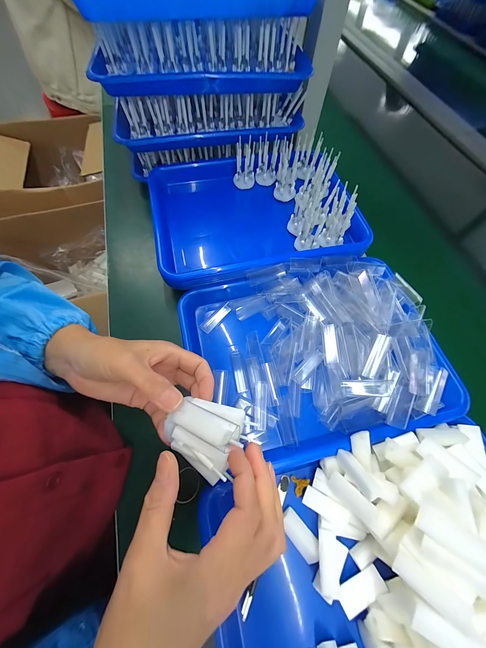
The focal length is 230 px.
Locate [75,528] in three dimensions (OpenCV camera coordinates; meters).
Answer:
(-0.145, 0.176, 0.202)

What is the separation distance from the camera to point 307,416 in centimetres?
29.8

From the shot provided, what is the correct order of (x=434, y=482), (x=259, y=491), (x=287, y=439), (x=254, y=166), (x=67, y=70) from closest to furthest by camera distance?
(x=259, y=491) → (x=434, y=482) → (x=287, y=439) → (x=254, y=166) → (x=67, y=70)

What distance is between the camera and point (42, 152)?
0.96 meters

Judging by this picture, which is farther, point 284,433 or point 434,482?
point 284,433

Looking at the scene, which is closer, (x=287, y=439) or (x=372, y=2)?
(x=287, y=439)

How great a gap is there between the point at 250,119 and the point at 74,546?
621 mm

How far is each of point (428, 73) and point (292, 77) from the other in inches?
53.00

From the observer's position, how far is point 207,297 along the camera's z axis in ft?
1.16

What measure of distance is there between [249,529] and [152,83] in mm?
529

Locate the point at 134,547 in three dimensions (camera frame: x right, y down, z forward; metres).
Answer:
(-0.068, 0.141, 0.147)

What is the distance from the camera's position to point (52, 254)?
0.81 meters

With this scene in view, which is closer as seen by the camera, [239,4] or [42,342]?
[42,342]

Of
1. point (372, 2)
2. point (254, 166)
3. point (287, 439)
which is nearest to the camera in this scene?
point (287, 439)

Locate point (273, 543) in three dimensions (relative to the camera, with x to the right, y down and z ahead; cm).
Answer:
(2.2, 15.9, 16.9)

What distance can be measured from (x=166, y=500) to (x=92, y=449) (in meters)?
0.12

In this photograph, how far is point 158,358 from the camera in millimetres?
230

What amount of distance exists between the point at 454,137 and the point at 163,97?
747mm

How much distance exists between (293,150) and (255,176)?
7.7cm

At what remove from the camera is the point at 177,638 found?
0.13 metres

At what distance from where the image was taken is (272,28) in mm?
332

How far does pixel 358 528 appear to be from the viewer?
0.780ft

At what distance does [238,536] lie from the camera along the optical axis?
148 millimetres
